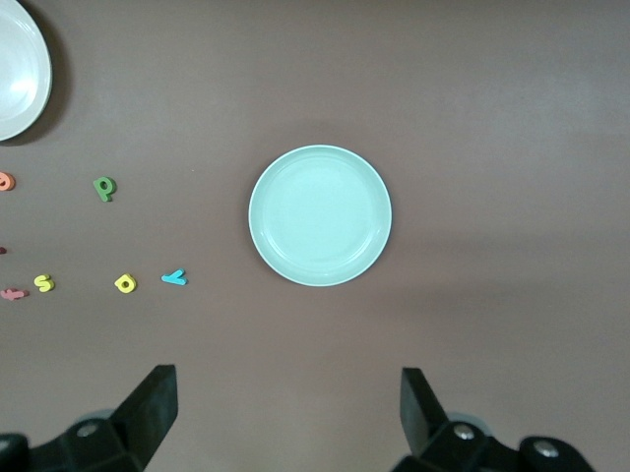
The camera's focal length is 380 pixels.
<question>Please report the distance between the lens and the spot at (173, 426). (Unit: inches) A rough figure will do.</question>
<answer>roughly 24 inches</answer>
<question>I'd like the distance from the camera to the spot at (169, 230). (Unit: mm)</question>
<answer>roughly 555 millimeters</answer>
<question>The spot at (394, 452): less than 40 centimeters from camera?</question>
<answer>no</answer>
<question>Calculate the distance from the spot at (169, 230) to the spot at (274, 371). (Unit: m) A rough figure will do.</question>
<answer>roughly 0.27 meters</answer>
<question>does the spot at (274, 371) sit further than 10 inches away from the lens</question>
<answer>yes</answer>
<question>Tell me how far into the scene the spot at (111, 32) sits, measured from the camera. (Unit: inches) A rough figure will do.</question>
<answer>roughly 20 inches</answer>
